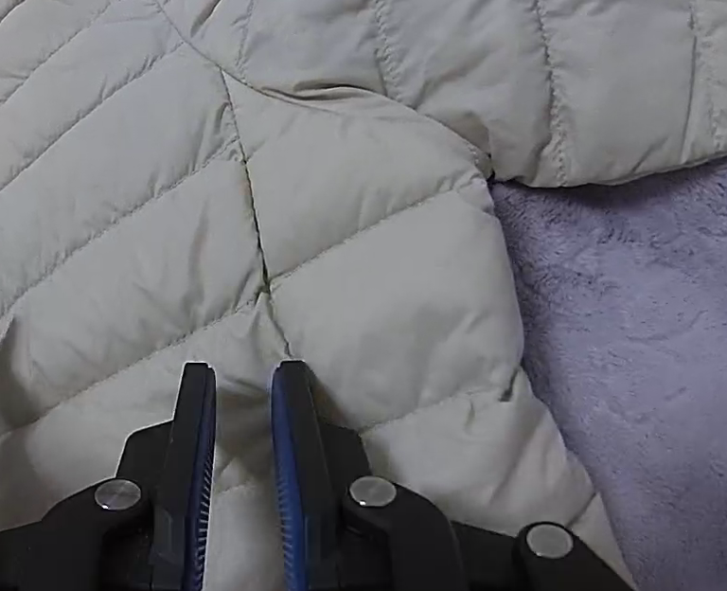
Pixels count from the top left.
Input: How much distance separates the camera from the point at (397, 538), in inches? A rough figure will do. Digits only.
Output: 3
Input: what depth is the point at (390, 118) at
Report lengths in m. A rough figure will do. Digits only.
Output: 0.13
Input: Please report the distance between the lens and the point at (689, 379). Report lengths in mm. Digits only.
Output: 122
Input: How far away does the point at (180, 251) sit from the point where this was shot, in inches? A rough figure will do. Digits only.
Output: 6
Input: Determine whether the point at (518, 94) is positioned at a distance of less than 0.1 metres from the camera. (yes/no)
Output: no
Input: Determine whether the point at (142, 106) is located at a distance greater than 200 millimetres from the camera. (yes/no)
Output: no
